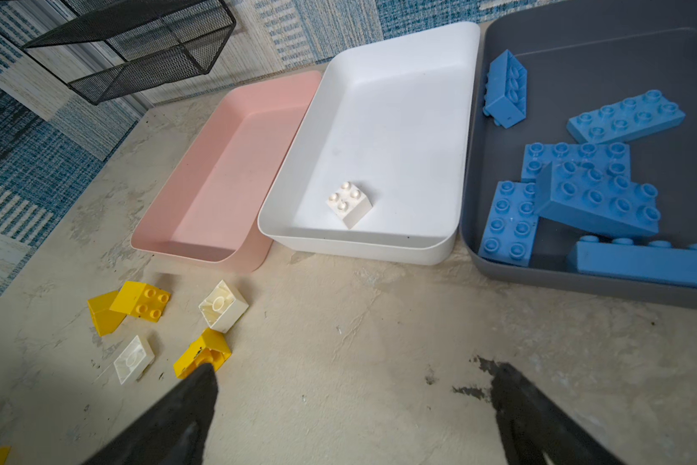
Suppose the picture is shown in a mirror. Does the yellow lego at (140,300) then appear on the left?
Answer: No
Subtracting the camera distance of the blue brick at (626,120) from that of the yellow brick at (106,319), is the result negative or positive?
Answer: Positive
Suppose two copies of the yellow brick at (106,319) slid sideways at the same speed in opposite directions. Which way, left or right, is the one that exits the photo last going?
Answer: Right
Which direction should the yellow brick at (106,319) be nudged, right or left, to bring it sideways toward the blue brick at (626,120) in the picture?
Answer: Right
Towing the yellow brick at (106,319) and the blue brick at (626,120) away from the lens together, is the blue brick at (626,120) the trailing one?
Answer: Yes
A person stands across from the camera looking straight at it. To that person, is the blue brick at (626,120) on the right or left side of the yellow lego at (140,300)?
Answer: Left
